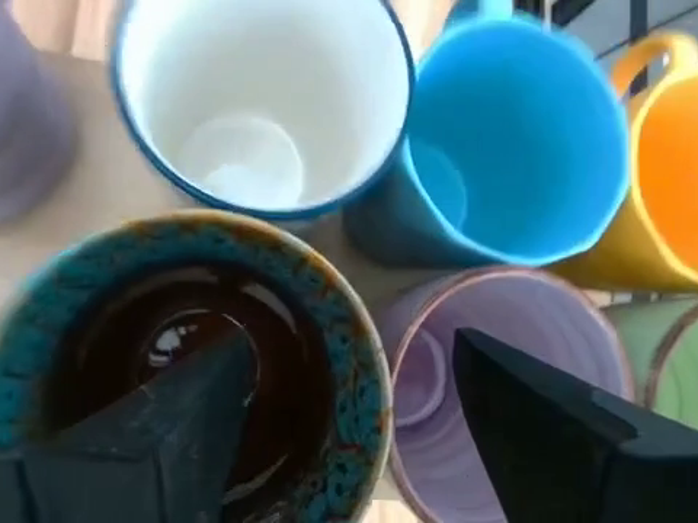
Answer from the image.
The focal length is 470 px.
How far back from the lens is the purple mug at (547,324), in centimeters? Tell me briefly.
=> The camera sees the purple mug at (547,324) at a depth of 17.2 centimeters.
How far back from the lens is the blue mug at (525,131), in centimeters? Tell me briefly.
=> The camera sees the blue mug at (525,131) at a depth of 20.6 centimeters.
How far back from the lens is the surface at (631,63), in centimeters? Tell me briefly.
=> The camera sees the surface at (631,63) at a depth of 21.4 centimeters.
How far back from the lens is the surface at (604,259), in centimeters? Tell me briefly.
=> The camera sees the surface at (604,259) at a depth of 21.4 centimeters.
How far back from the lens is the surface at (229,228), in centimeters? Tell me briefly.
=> The camera sees the surface at (229,228) at a depth of 11.9 centimeters.
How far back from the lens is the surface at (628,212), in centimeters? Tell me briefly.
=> The camera sees the surface at (628,212) at a depth of 19.3 centimeters.
